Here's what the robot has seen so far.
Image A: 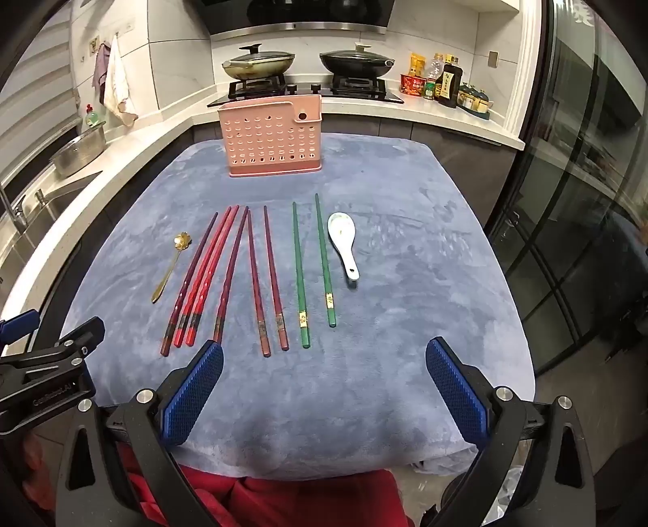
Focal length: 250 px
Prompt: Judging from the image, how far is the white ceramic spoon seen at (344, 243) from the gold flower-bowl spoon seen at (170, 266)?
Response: roughly 24.7 centimeters

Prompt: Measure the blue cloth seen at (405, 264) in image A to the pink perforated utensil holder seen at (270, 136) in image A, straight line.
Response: roughly 31.6 centimeters

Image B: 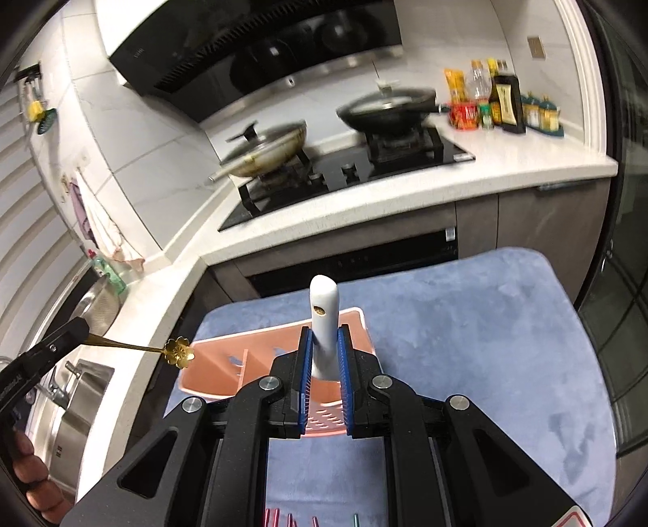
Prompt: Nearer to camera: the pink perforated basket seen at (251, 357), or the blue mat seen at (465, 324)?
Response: the pink perforated basket

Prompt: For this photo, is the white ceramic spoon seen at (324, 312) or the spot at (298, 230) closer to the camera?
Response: the white ceramic spoon seen at (324, 312)

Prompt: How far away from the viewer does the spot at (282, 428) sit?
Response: roughly 6.0 centimeters

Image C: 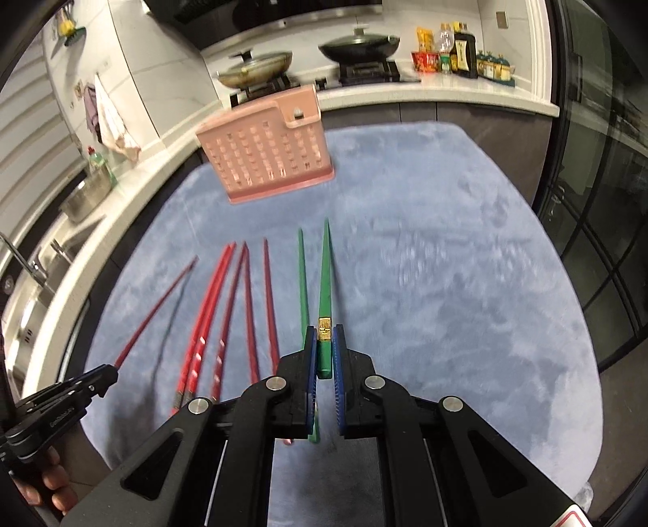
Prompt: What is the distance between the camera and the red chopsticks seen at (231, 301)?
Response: roughly 26.5 centimeters

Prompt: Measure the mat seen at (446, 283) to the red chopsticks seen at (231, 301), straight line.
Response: roughly 22.7 centimeters

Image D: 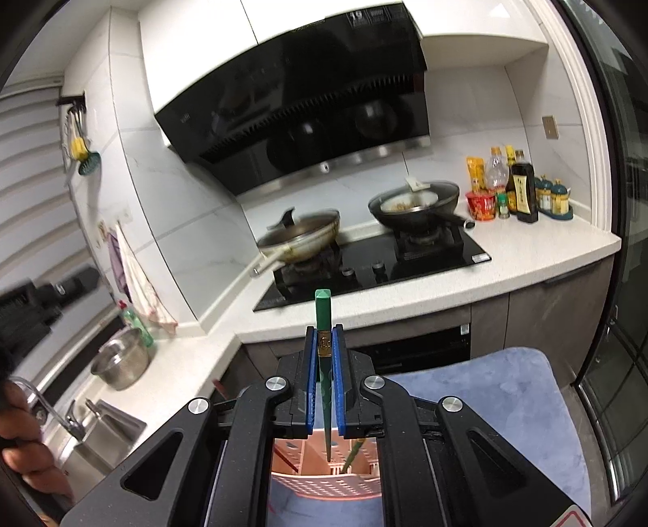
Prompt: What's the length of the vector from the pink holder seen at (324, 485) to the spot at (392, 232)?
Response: roughly 97.0 centimeters

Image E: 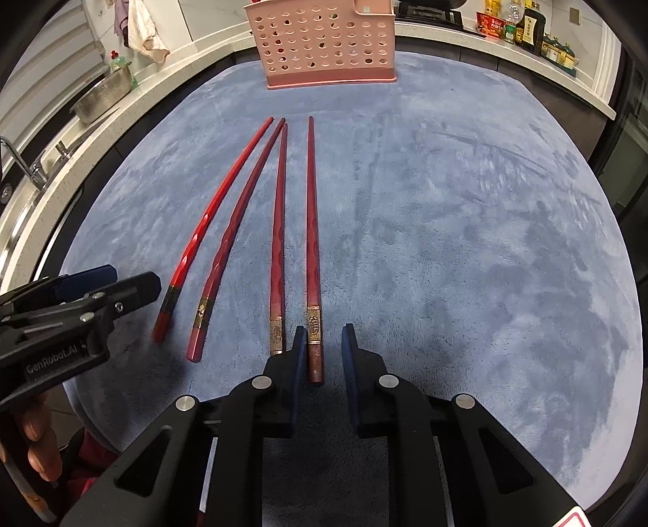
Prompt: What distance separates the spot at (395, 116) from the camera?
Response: roughly 21.1 centimeters

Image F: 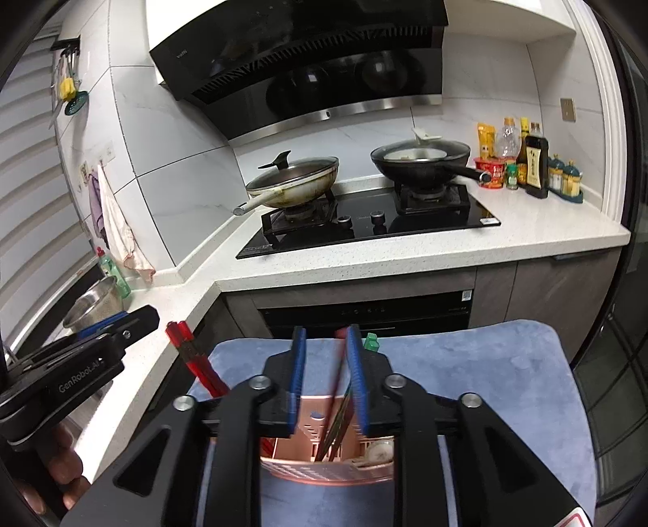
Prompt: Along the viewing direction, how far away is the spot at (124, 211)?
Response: roughly 57.8 centimeters

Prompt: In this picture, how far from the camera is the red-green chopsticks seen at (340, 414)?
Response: roughly 18.0 centimeters

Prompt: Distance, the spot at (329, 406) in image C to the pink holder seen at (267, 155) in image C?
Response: roughly 33.0 centimeters

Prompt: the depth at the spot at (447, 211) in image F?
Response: roughly 65.1 centimeters

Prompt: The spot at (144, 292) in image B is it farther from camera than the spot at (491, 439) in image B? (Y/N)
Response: Y

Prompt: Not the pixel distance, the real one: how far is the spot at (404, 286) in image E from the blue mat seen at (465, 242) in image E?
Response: roughly 5.2 centimeters

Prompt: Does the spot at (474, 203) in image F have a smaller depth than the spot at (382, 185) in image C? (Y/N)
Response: N

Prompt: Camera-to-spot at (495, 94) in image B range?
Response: roughly 55.7 centimeters

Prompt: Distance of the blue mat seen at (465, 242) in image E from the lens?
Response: roughly 13.9 centimeters

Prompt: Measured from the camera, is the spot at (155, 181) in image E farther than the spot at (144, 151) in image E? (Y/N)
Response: N

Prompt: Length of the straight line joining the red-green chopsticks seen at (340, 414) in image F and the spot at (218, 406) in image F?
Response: roughly 13.8 centimeters

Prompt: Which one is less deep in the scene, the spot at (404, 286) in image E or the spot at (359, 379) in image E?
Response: the spot at (359, 379) in image E

